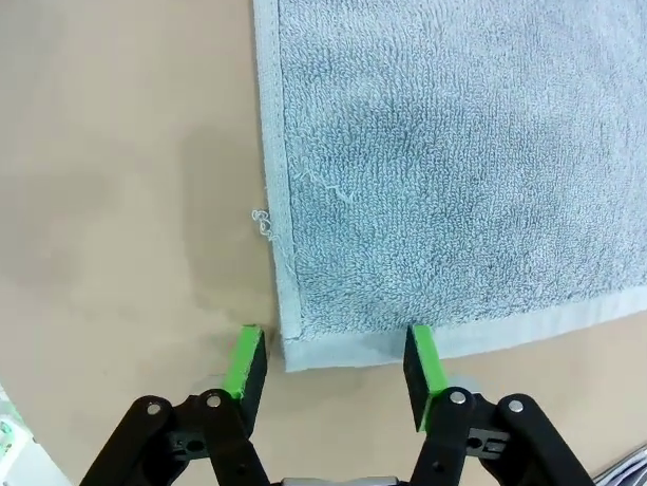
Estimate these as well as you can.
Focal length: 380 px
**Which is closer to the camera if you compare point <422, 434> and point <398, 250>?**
Point <398, 250>.

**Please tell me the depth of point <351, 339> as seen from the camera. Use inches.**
6.0 inches.

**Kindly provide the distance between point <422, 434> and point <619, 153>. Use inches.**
6.8 inches.

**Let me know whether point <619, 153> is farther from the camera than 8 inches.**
No.

